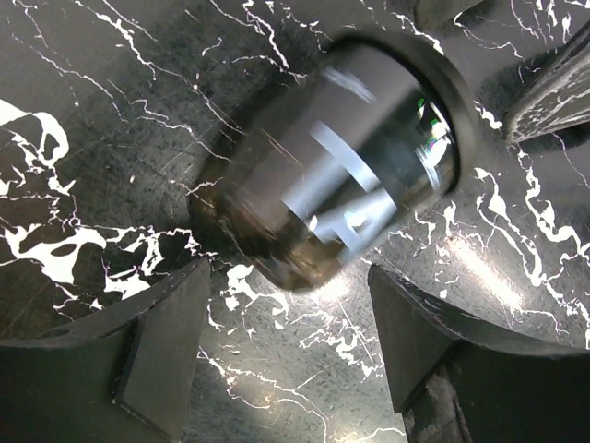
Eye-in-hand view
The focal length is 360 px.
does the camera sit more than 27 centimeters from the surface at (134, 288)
nope
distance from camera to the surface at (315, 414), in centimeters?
21.7 centimeters
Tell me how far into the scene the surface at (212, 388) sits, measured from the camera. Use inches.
7.5 inches
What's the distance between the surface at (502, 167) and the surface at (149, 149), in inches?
9.6 inches
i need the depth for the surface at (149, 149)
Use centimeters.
17.1 centimeters
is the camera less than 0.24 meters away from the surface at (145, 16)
yep
